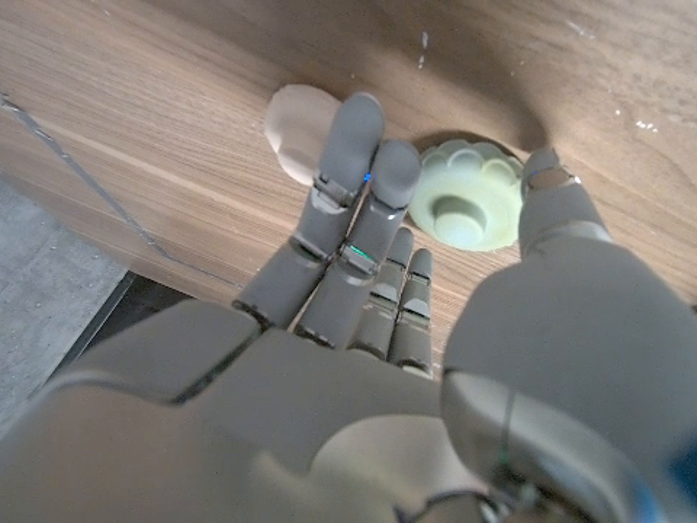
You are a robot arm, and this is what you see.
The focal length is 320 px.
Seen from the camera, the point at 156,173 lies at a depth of 305 millimetres.
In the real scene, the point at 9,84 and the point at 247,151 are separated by 196 millimetres, point to point.
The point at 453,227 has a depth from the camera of 150 millimetres.
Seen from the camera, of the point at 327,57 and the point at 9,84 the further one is the point at 9,84.
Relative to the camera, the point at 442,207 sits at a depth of 151 millimetres.
